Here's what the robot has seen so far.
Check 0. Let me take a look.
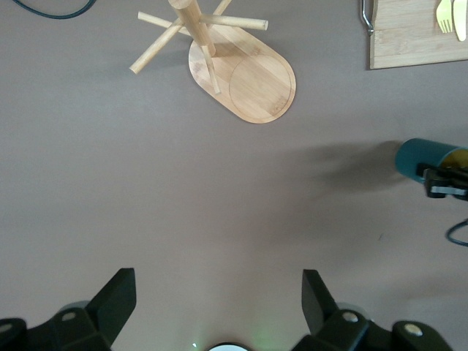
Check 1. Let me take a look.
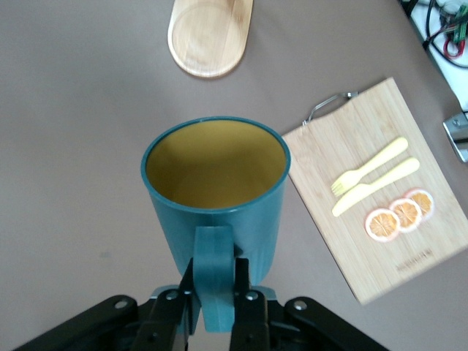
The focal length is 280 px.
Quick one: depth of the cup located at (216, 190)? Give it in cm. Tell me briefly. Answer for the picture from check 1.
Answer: Maybe 20.8 centimeters.
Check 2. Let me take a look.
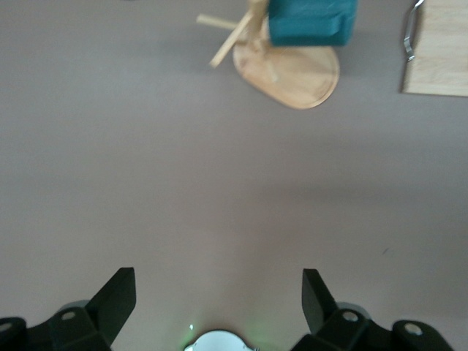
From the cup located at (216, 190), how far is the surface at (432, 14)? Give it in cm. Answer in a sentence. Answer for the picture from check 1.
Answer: The distance is about 57.0 centimeters.
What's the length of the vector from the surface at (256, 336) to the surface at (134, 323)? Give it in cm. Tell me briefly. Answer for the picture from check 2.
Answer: Looks like 32.1 centimeters.
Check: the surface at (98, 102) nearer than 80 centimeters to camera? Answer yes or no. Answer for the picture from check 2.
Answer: Yes.
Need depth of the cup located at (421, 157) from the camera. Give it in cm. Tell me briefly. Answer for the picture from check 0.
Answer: 51.0 centimeters from the camera.
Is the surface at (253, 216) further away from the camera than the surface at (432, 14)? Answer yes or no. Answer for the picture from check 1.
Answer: No.
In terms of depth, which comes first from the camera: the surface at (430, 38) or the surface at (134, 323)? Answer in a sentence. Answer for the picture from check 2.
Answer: The surface at (430, 38) is nearer.
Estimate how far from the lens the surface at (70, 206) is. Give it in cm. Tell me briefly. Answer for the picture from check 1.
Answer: Maybe 50.4 centimeters.
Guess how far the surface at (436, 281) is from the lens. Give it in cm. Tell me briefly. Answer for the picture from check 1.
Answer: 51.1 centimeters from the camera.
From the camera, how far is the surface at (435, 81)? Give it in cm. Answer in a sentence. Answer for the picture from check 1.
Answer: I'd estimate 50.9 centimeters.
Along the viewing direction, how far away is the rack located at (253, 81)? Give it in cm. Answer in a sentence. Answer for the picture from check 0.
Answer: It's 54.1 centimeters away.
